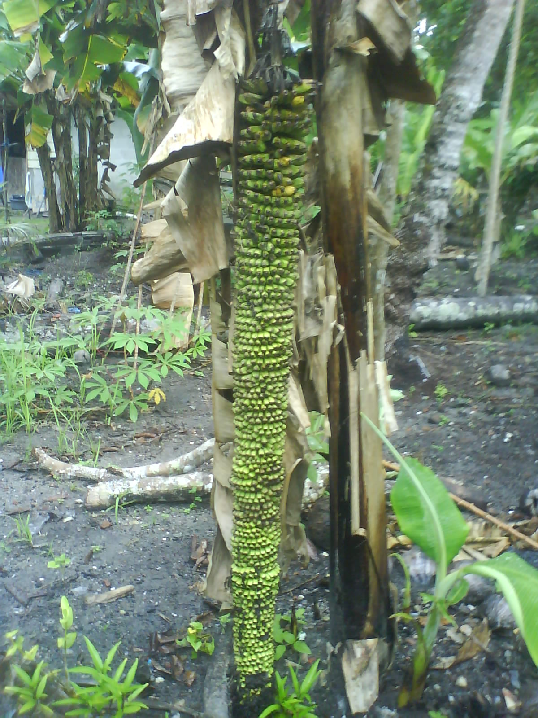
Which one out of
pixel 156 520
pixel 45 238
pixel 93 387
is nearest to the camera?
pixel 156 520

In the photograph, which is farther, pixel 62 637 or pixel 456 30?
pixel 456 30

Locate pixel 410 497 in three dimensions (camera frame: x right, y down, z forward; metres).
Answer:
(0.27, 0.26, 1.01)

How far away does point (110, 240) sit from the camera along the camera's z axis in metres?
4.86

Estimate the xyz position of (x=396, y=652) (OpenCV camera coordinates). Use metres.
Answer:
(0.28, 0.64, 1.17)

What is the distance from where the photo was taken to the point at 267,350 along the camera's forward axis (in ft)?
2.59

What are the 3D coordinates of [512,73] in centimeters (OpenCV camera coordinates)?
(73, -86, 160)

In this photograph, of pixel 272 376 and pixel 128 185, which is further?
pixel 128 185

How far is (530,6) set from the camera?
1.91 meters

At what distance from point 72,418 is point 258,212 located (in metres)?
1.85

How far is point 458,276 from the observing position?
9.23ft

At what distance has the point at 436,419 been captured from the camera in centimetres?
213

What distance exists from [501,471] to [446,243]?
4.65 ft

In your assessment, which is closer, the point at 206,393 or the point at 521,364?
the point at 521,364

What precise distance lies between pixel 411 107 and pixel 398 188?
0.35 metres

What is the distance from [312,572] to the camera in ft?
4.71

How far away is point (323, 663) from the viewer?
113 cm

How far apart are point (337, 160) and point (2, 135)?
687 centimetres

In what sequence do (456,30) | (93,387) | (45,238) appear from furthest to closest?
(45,238), (93,387), (456,30)

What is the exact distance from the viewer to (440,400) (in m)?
2.24

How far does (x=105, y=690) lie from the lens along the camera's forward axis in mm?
952

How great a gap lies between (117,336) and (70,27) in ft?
4.68

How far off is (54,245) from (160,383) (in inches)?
112
